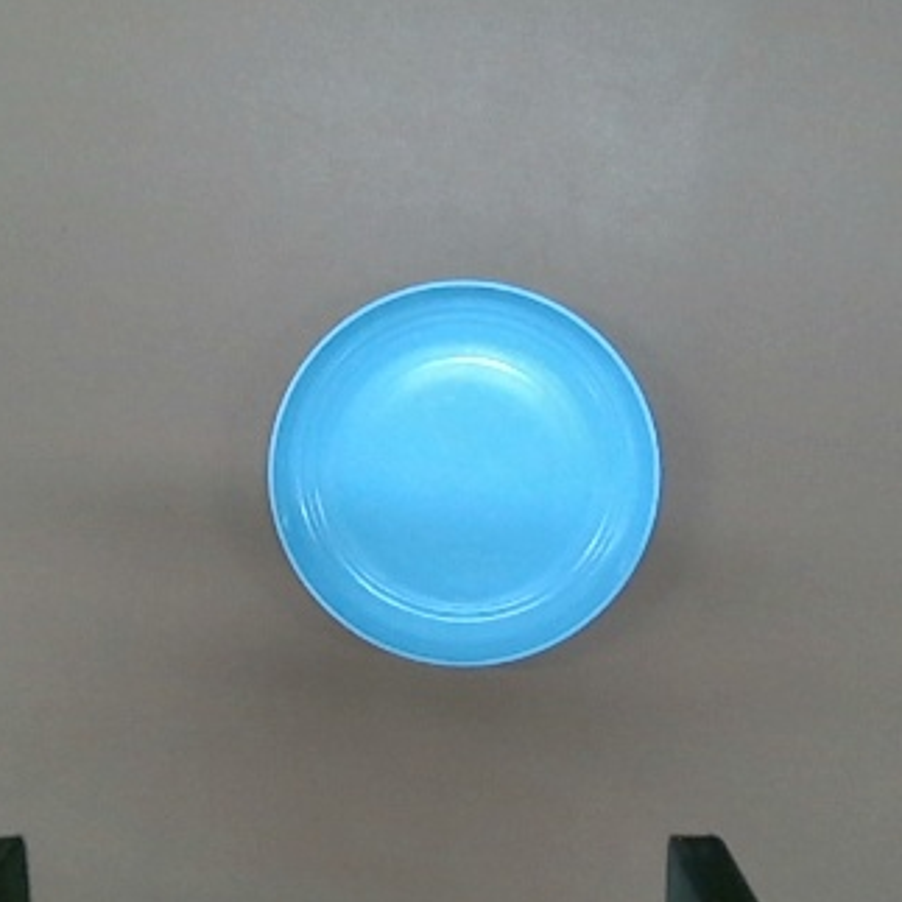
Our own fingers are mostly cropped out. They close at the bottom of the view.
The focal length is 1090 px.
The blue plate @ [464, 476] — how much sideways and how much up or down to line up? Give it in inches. 1.3 to the right and 0.5 up
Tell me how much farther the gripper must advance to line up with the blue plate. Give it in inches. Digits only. 15.9
